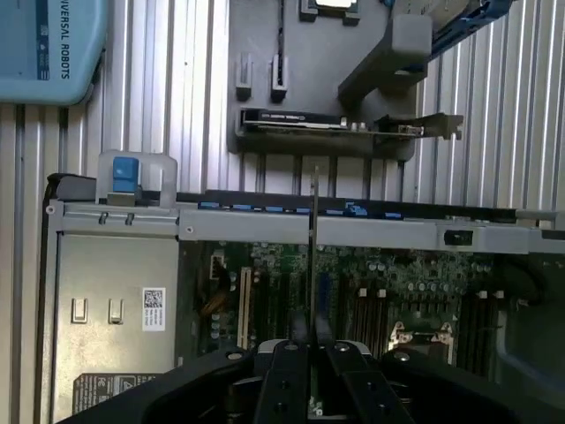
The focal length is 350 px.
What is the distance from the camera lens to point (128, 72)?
352mm

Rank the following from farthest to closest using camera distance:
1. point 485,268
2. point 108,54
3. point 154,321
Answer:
point 485,268 > point 108,54 > point 154,321

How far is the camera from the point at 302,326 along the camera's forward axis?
0.435 feet

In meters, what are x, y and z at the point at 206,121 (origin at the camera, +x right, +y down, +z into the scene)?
(-0.080, -0.100, 0.366)

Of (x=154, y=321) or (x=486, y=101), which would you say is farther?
(x=486, y=101)

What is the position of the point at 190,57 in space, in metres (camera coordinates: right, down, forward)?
(-0.096, -0.165, 0.361)

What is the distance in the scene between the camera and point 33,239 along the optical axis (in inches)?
13.63

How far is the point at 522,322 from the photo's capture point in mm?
365

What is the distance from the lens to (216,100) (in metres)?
0.37

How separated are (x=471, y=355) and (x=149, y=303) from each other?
1.192 feet

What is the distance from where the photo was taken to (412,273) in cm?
37.8

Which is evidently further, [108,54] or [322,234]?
[108,54]

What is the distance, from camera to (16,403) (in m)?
0.35

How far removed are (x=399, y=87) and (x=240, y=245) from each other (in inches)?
9.47

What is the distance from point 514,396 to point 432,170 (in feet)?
1.17

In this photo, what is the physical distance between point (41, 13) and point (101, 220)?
24.3 cm

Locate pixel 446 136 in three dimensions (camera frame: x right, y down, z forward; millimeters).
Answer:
(128, -62, 268)

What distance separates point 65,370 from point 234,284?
6.73 inches

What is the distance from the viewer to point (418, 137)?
1.023 feet

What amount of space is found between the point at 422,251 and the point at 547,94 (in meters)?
0.26

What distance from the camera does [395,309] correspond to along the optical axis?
37.7cm

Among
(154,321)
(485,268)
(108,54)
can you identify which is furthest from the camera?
(485,268)

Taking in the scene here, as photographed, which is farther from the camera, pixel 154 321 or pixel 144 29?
pixel 144 29
